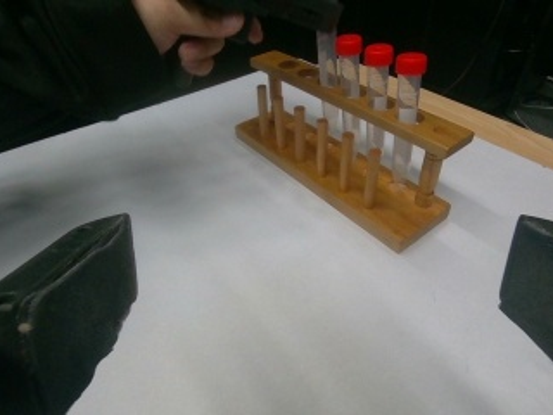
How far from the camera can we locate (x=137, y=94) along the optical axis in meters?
0.30

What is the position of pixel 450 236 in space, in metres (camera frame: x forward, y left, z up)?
(0.313, -0.145, -0.024)

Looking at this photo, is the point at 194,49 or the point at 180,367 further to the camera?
the point at 194,49

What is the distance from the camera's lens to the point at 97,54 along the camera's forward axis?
26.7 centimetres

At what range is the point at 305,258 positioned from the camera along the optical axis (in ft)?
0.99

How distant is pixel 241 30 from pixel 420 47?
4.514ft

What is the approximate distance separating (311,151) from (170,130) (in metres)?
0.19

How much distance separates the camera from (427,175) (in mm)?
297

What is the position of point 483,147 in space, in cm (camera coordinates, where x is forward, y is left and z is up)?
(40.8, -22.6, 6.5)

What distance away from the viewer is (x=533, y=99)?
174.0 cm

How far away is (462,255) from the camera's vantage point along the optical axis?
0.976 feet

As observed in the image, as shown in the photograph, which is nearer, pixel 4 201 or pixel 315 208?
pixel 315 208

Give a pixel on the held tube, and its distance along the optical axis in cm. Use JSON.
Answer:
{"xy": [329, 52], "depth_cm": 32.2}

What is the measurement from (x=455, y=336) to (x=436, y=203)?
0.386ft

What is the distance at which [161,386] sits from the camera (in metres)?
0.23

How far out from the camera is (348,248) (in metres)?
0.31

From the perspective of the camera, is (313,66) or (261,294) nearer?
(261,294)

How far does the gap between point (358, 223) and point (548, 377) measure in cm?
16.3
